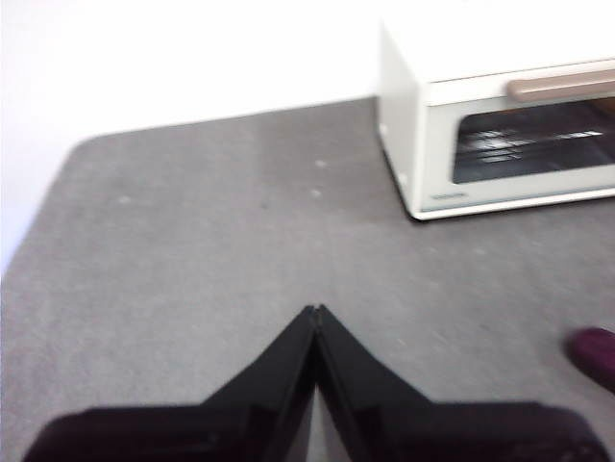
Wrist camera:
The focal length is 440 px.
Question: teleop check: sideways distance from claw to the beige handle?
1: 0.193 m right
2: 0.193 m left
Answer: 1: 0.193 m right

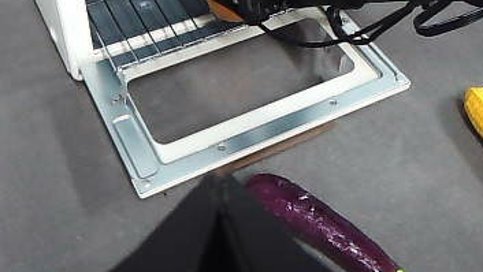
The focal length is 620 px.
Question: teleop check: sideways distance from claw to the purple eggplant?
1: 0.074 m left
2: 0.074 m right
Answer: 2: 0.074 m right

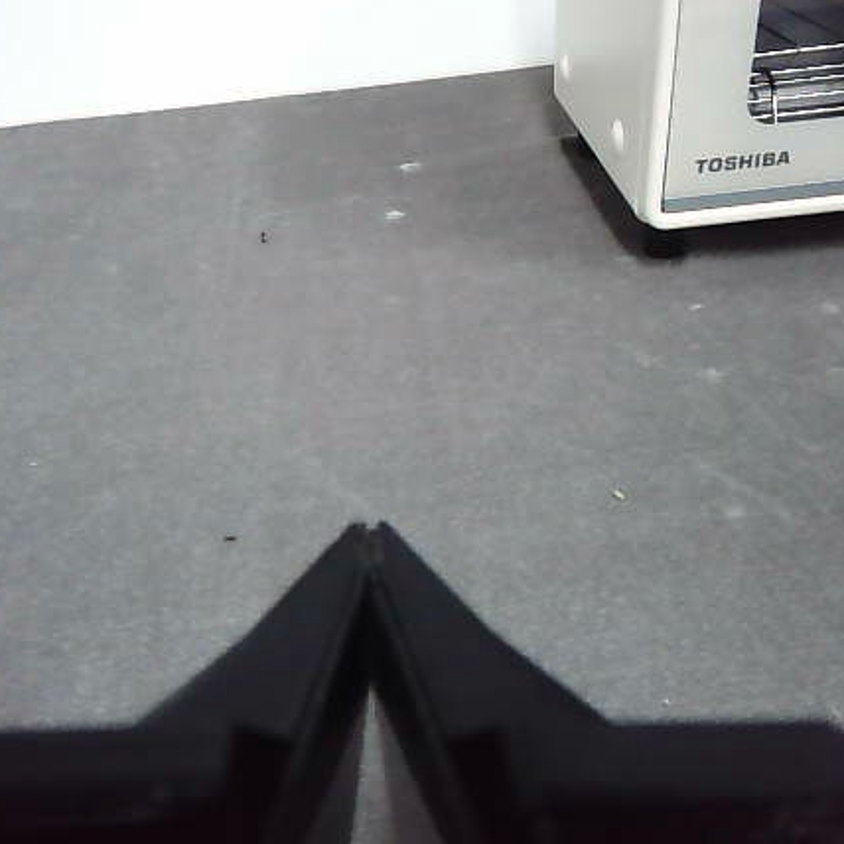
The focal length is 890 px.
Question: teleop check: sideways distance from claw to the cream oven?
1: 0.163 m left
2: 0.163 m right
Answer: 2: 0.163 m right

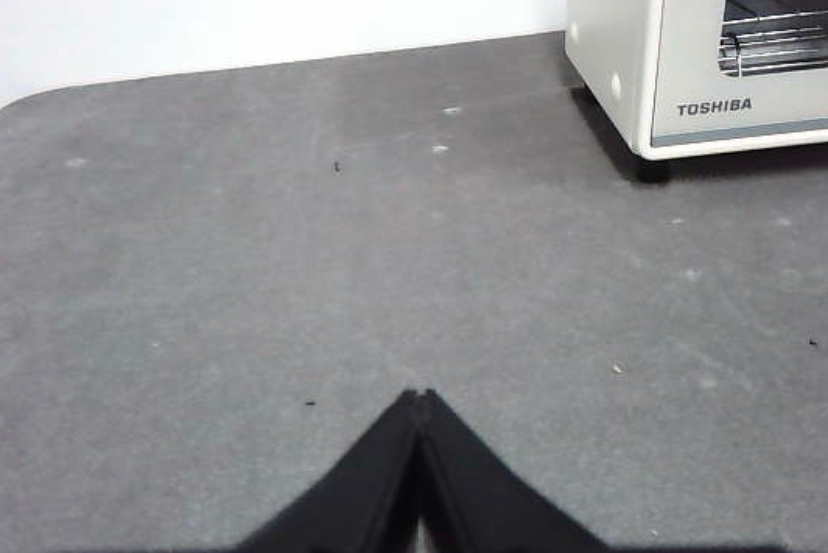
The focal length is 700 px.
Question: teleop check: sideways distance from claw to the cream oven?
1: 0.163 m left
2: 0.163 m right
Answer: 2: 0.163 m right

